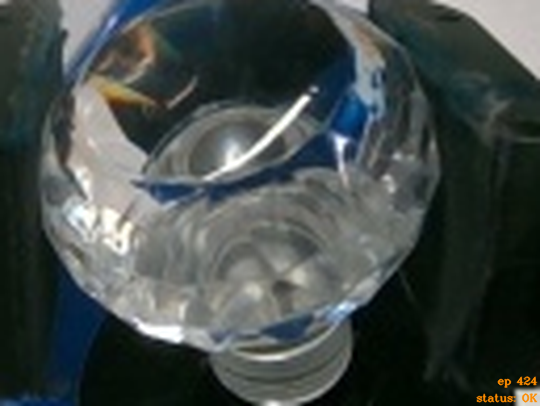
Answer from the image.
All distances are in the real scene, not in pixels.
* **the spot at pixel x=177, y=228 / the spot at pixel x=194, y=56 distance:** 0.8 inches
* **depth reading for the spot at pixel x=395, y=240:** 3.6 inches
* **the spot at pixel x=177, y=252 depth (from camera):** 3.5 inches
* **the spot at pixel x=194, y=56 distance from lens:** 3.8 inches
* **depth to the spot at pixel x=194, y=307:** 3.5 inches
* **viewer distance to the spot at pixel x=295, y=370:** 4.0 inches
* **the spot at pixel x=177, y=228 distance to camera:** 3.5 inches
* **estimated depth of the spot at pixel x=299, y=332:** 3.6 inches
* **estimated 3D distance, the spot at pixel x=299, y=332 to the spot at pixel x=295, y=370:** 0.4 inches
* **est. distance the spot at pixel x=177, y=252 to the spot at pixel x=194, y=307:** 0.2 inches
